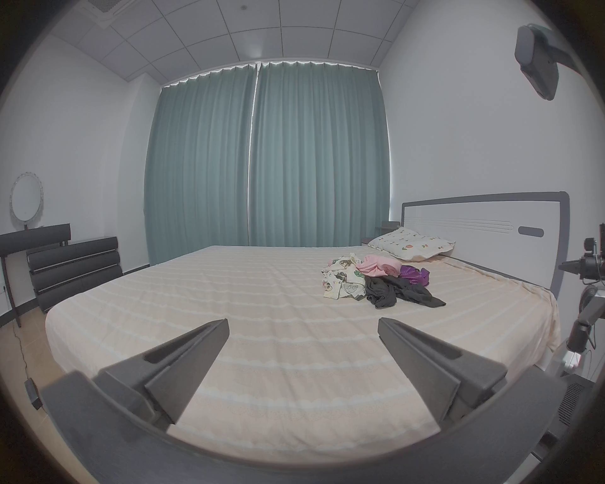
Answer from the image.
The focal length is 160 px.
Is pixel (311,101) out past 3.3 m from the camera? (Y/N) N.
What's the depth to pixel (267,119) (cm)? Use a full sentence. In this image, the depth of pixel (267,119) is roughly 166.4 cm.
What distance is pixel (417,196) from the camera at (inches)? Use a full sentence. Pixel (417,196) sits 52.3 in from the camera.
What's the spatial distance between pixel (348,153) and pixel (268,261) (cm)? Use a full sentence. Between pixel (348,153) and pixel (268,261), the distance is 159.5 cm.
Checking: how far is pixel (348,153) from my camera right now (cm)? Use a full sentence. From where the picture was taken, pixel (348,153) is about 176.3 cm away.
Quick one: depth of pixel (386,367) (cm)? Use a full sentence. The camera is separated from pixel (386,367) by 24.2 cm.
